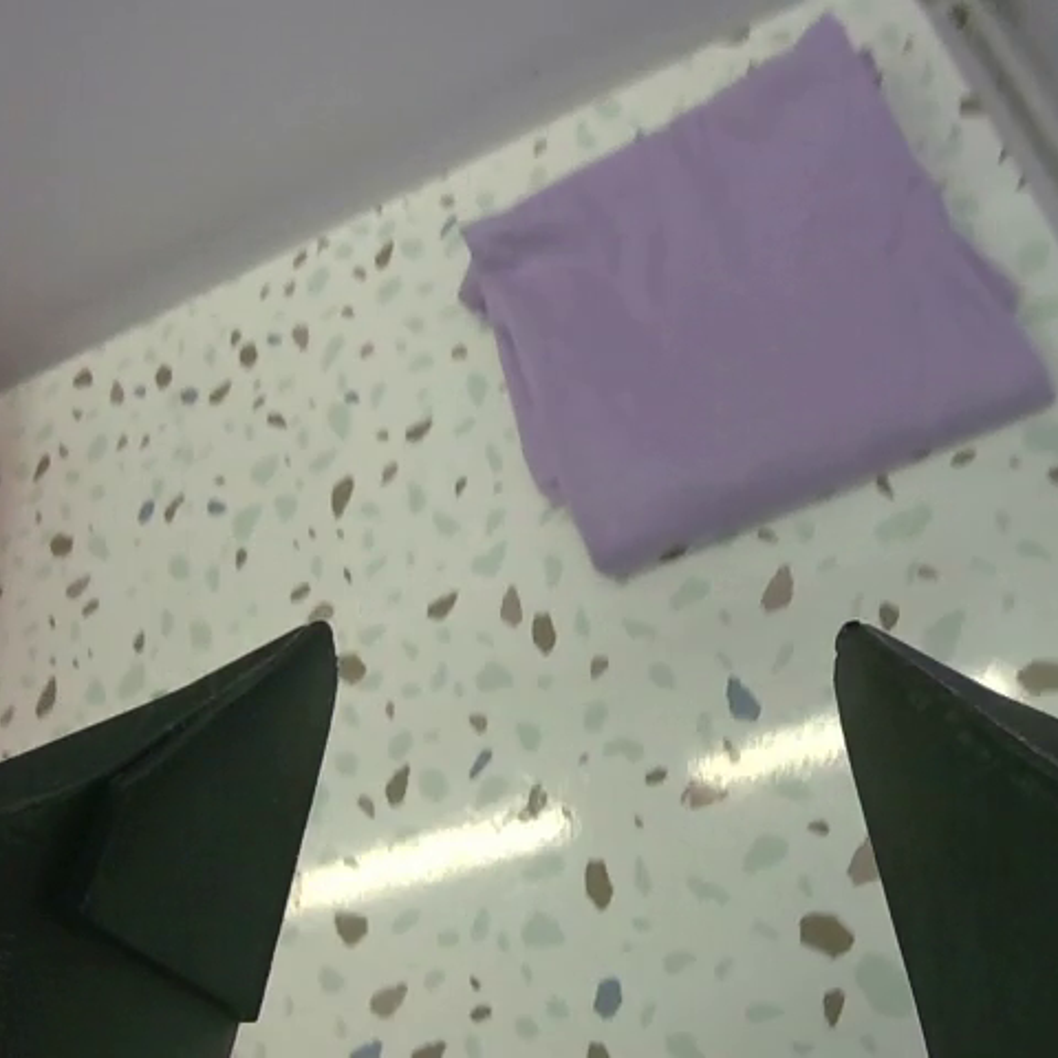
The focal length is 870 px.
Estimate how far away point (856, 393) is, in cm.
38.9
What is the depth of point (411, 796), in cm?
42.5
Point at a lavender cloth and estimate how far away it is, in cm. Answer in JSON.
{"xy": [741, 314], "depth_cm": 41.5}
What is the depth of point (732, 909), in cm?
36.1
